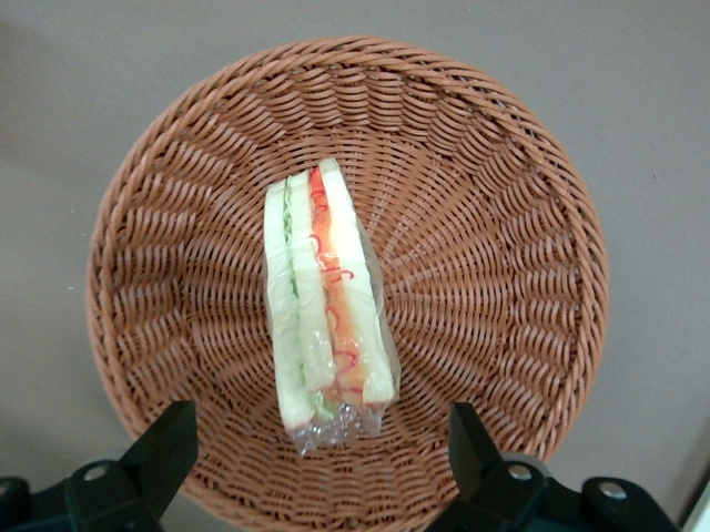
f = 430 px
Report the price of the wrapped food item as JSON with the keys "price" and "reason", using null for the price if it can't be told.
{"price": null, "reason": "The price can't be told from the photo."}
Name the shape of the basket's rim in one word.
Round
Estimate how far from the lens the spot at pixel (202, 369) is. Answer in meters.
0.290
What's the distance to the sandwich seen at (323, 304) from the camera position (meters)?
0.191
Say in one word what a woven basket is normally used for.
Storage
